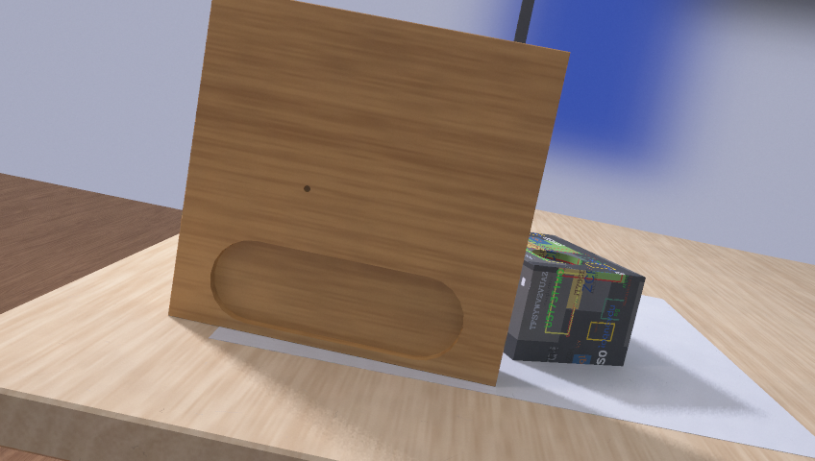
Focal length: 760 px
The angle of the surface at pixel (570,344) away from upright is 0°.
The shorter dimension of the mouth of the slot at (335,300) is 5.4 centimetres.
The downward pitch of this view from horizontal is 10°.
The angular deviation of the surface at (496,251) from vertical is 0°.
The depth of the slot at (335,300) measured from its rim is 0.8 centimetres.
